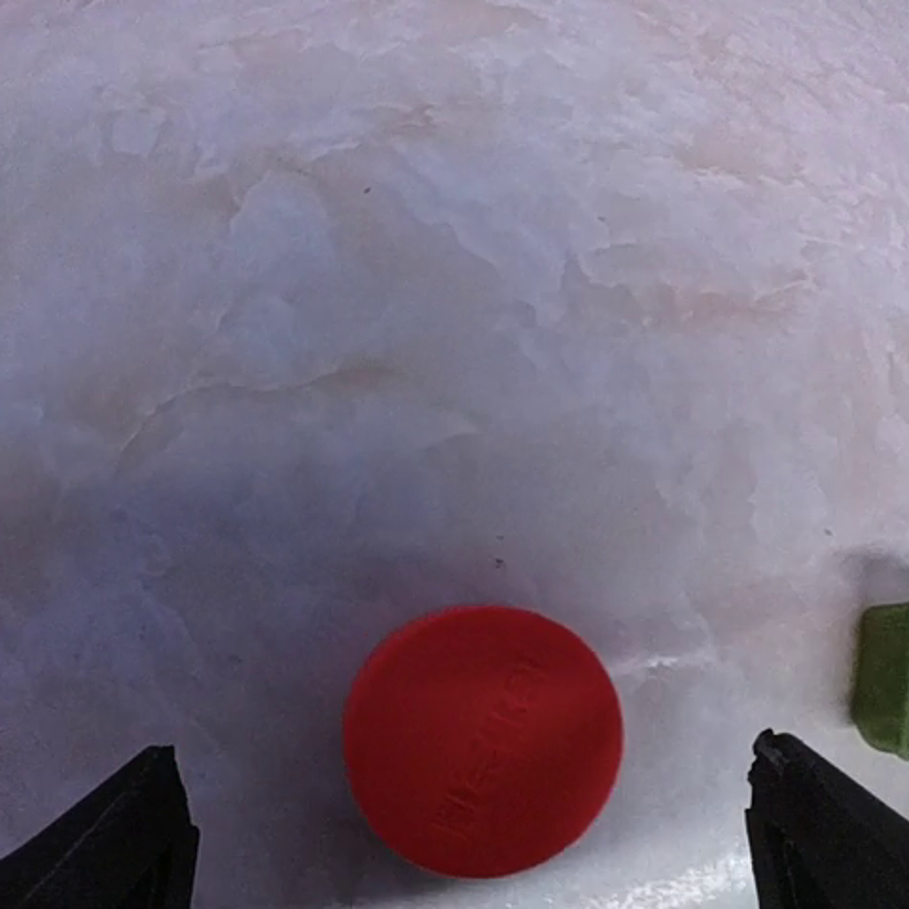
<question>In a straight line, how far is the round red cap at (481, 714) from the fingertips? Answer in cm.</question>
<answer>1.6cm</answer>
